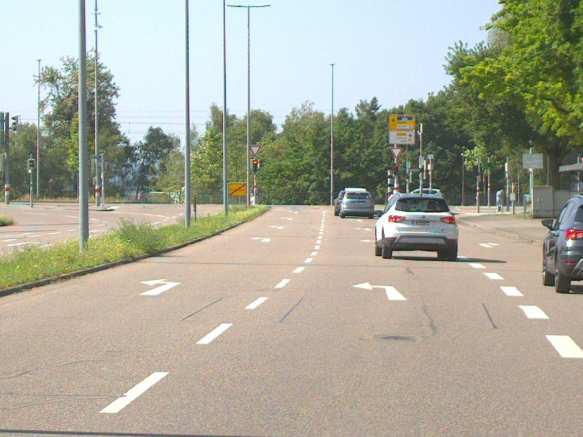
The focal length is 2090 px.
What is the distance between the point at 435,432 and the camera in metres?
13.5

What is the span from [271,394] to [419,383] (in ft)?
5.31

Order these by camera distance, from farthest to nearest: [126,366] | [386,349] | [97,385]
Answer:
[386,349] → [126,366] → [97,385]

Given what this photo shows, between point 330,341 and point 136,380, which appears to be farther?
point 330,341

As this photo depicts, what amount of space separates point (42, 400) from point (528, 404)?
348 cm

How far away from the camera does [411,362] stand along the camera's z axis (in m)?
18.4

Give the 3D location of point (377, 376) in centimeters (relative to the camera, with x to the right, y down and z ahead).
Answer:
(70, 127, 1692)

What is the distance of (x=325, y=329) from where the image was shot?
22.0m

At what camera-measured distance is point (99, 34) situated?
4253 centimetres

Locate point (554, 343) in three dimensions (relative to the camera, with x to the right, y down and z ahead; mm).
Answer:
(2628, 1246, 20987)

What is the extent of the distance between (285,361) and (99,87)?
2486cm

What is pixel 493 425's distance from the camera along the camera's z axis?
13.6 meters

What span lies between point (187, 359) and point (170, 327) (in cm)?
412

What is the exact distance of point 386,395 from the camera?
1553cm

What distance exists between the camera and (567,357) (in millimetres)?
19378

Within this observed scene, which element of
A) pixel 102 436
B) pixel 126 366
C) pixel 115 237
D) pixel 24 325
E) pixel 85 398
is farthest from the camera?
pixel 115 237

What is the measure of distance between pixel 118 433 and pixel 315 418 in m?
1.70

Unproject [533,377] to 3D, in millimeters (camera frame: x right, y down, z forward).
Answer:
(1995, 1304, 17281)

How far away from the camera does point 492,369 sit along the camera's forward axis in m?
18.3

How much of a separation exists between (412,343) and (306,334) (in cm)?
138

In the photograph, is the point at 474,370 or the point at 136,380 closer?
the point at 136,380

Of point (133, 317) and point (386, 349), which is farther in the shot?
point (133, 317)

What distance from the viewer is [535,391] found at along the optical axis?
634 inches
